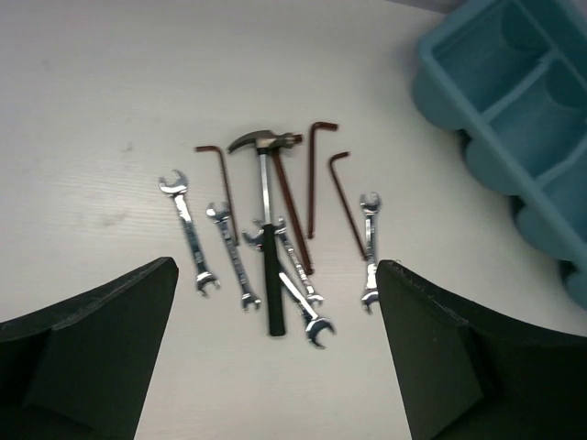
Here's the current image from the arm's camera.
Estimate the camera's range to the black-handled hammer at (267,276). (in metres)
0.412 metres
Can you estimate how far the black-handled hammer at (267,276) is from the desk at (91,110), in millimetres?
278 millimetres
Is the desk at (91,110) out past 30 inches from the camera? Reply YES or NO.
NO
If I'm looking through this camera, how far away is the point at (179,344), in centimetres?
38.6 centimetres
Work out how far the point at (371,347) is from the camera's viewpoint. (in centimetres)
44.1 centimetres
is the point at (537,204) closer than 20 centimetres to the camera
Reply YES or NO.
NO
